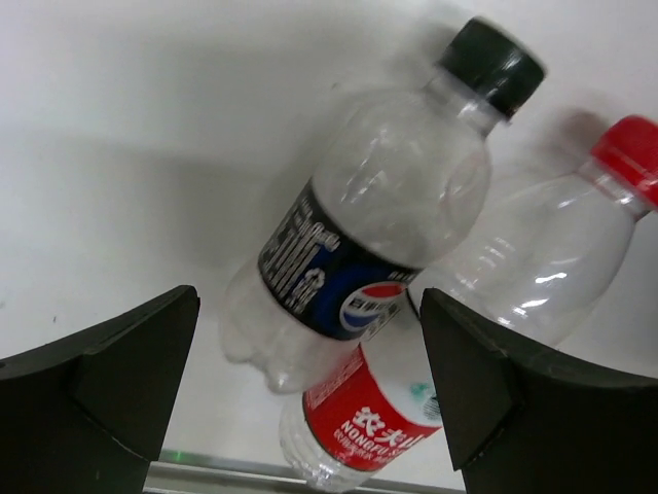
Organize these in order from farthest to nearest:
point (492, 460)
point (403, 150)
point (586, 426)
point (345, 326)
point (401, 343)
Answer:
point (401, 343)
point (345, 326)
point (403, 150)
point (492, 460)
point (586, 426)

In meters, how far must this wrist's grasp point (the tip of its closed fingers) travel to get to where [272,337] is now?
0.02

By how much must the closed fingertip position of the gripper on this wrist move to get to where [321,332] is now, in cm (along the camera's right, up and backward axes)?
(0.5, -1.4, -0.3)

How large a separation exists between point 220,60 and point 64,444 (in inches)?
5.23

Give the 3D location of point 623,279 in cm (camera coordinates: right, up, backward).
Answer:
(15.8, -1.5, -20.9)

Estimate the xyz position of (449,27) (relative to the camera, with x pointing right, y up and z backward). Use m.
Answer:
(0.046, 0.080, -0.144)

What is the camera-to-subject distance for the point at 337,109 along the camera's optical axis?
161mm

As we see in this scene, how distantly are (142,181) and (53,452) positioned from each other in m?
0.13

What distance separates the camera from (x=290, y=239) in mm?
147

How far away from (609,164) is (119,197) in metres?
0.20

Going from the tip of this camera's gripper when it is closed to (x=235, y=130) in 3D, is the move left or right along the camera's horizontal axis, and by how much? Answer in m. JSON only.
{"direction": "left", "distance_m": 0.030}

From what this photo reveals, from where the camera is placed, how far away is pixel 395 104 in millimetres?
131

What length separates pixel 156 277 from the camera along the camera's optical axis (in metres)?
0.21

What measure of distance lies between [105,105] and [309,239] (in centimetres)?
10.2

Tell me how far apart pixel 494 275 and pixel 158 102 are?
15.0 cm

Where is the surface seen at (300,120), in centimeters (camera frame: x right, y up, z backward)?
(-0.8, 5.3, -16.4)

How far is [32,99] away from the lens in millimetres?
160

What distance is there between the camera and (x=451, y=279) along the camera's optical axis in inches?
6.50

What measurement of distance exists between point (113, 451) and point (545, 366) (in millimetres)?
96

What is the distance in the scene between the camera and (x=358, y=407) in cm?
18.8

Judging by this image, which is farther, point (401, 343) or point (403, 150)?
point (401, 343)

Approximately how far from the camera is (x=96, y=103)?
0.16m

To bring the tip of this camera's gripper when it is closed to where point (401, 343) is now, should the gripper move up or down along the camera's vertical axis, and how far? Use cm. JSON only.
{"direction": "down", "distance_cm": 2.3}

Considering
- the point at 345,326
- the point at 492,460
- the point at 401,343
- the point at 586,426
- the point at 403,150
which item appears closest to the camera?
the point at 586,426

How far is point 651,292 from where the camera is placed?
214 mm

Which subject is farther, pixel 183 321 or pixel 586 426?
pixel 183 321

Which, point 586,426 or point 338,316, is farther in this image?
point 338,316
